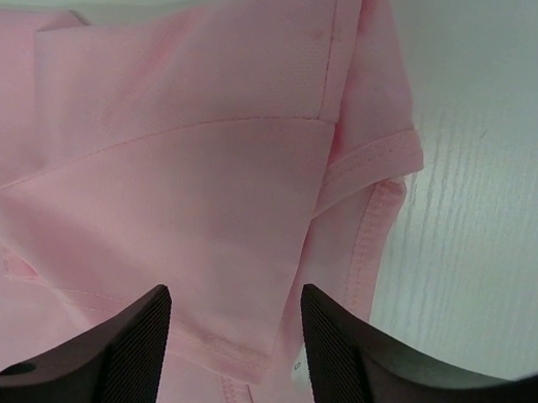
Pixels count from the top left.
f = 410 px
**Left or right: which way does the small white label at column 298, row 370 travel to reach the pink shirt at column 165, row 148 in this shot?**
left

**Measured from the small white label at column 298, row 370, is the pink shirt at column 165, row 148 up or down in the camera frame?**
up

